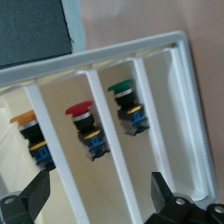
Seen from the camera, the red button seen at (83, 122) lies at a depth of 24.1 centimetres.
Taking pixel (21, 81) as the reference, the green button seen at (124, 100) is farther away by 8.5 centimetres.
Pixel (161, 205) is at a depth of 11.9 centimetres.
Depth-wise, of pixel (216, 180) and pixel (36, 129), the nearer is pixel (36, 129).
